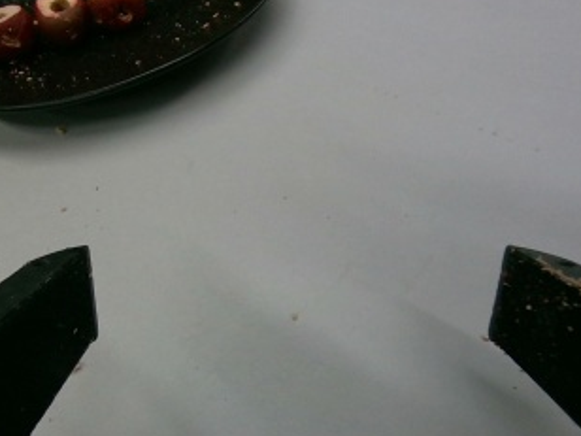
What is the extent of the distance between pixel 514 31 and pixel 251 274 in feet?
0.555

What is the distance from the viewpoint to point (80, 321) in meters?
0.077

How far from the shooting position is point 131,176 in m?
0.166

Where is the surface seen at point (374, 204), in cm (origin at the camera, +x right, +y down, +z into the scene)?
(2.9, -0.5, 14.7)

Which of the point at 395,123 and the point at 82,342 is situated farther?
the point at 395,123

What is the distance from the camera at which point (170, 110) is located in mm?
190

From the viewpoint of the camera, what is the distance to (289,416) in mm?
108

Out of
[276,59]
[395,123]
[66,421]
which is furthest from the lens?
[276,59]

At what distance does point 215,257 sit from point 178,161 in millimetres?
53

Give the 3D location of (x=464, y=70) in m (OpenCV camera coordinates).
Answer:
(0.075, -0.064, 0.185)

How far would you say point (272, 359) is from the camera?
4.61 inches

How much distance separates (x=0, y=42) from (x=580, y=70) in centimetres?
27.3

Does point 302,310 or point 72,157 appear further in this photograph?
point 72,157

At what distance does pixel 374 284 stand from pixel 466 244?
0.033 meters

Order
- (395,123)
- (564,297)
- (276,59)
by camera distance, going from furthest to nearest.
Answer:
1. (276,59)
2. (395,123)
3. (564,297)

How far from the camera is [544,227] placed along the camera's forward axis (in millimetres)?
135

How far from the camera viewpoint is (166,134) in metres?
0.180

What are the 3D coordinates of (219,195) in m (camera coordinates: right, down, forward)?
(-0.027, -0.009, 0.156)

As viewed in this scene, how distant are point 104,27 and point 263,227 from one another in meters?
0.163

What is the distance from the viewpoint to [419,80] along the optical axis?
18.5cm

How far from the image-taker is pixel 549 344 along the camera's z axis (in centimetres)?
7.7

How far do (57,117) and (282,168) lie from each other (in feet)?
0.402

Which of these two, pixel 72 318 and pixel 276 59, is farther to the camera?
pixel 276 59
